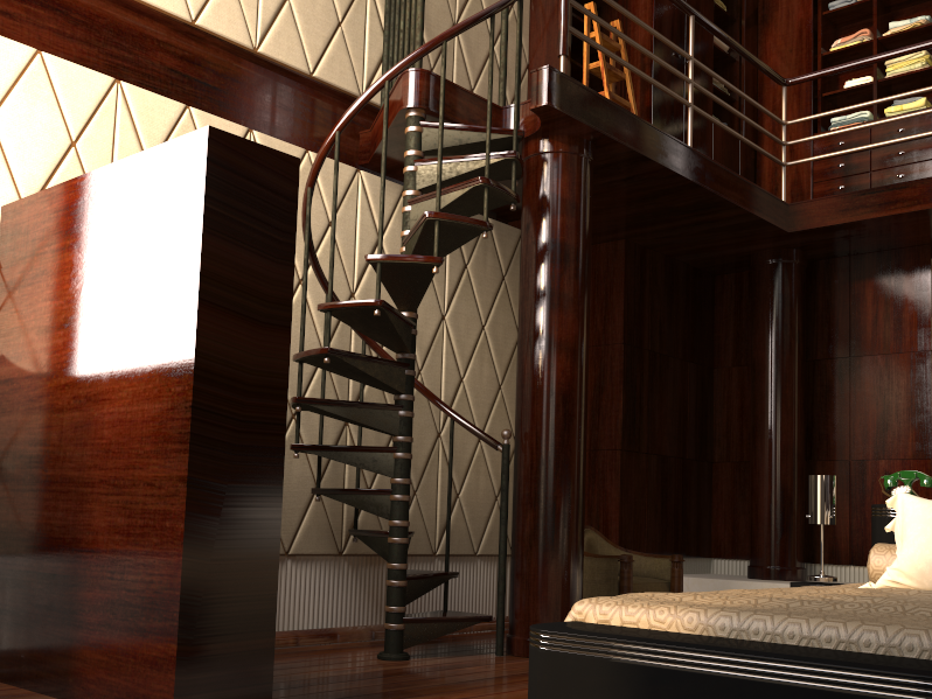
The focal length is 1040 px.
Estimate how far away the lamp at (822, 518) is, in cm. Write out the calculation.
Endpoints: (822, 474), (821, 582)
Real span ~ 39.7 cm
Apparent span = sqrt((822 - 821)**2 + (582 - 474)**2) = 108 px
Distance = focal length * real span / apparent span = 1040 * 39.7 / 108 = 382.3 cm
